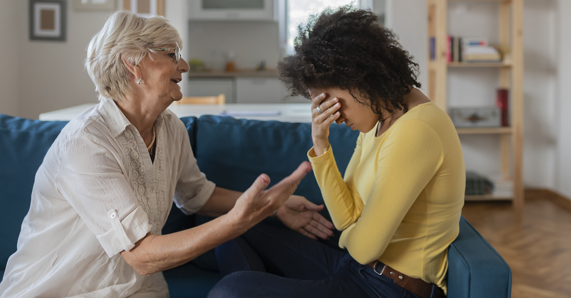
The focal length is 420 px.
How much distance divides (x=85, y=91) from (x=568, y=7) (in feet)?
16.2

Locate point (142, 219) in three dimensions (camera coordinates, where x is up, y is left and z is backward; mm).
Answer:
(-170, 343, -1016)

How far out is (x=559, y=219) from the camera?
3.50 meters

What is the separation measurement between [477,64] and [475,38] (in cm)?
41

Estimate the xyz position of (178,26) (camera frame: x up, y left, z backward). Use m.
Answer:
(1.31, 1.14, -4.52)

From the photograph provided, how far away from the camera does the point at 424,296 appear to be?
3.70 ft

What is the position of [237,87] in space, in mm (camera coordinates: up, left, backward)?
(881, 688, -6023)

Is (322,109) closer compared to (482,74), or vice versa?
(322,109)

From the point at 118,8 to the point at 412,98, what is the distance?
432 cm

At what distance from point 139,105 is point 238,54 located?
5.51 meters

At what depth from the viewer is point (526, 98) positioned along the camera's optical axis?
4176mm

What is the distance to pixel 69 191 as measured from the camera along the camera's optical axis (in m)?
1.05

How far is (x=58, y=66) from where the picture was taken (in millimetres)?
4766

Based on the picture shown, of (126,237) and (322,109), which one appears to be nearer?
(126,237)

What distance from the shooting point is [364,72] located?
1051 millimetres

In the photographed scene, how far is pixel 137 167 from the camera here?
120cm

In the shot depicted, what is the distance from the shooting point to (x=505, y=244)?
298cm

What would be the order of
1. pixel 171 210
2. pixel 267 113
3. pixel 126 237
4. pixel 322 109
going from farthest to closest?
pixel 267 113 → pixel 171 210 → pixel 322 109 → pixel 126 237

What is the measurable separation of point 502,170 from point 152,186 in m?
3.92

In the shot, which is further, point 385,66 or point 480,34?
point 480,34

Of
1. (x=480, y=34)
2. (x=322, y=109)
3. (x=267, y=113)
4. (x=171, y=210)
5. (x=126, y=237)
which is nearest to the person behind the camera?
(x=126, y=237)

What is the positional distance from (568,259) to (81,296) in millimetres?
2853

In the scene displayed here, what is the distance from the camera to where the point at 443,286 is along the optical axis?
3.82 feet
